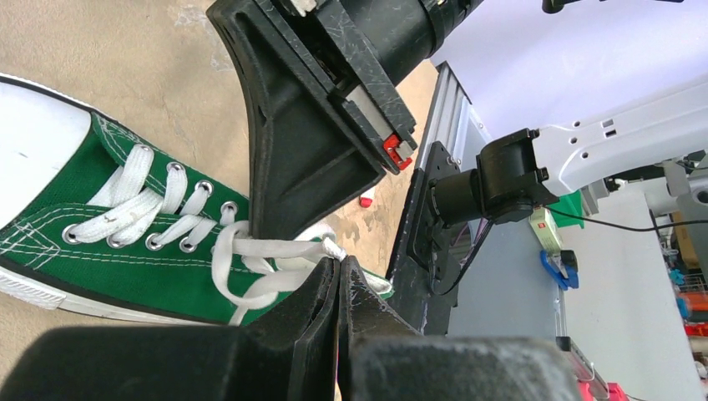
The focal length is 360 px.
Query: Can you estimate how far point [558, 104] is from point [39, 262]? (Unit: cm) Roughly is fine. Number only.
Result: 71
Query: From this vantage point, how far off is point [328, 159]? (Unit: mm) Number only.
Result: 172
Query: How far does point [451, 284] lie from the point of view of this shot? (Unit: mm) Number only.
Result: 452
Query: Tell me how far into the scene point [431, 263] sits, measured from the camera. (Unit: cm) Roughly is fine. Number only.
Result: 43
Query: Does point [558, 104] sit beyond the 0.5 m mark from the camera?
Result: yes
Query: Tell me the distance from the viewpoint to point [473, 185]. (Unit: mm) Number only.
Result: 427
